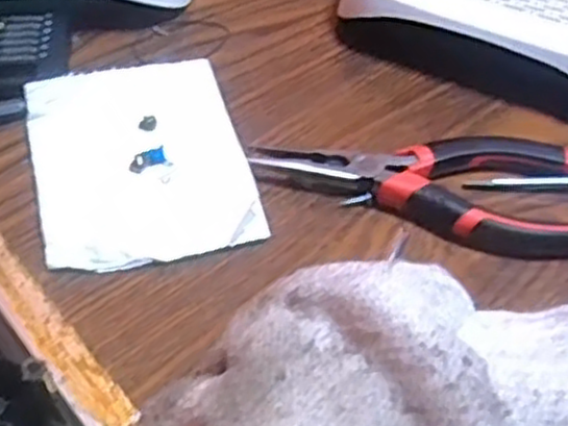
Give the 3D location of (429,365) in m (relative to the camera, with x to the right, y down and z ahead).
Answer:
(0.031, 0.033, 0.176)

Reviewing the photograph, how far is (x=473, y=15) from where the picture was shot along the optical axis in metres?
0.412

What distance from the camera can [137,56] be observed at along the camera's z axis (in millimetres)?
442

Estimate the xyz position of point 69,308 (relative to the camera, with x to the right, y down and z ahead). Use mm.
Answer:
(-94, 42, 342)

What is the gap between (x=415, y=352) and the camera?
0.178m

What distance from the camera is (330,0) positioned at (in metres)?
0.471

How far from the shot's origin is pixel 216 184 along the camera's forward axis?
379 millimetres

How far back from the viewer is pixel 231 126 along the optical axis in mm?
408

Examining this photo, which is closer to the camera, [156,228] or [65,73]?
[156,228]

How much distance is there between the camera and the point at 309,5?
472mm

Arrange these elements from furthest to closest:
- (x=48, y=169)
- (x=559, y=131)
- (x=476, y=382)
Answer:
(x=559, y=131) > (x=48, y=169) > (x=476, y=382)

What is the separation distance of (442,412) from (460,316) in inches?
1.10

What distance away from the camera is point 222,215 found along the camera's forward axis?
36.9 centimetres

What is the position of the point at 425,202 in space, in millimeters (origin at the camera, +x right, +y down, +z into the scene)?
(65, -5, 374)

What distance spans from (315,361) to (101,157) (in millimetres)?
241

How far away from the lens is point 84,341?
0.333m

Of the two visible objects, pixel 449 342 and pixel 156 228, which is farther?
pixel 156 228

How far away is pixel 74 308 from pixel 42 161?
8.6 cm

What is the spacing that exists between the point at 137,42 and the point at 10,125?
9.2 cm

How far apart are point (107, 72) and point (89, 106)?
0.081ft

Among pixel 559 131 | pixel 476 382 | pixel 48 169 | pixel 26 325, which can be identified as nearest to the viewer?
pixel 476 382

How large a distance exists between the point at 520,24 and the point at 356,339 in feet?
0.899

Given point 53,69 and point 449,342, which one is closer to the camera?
point 449,342
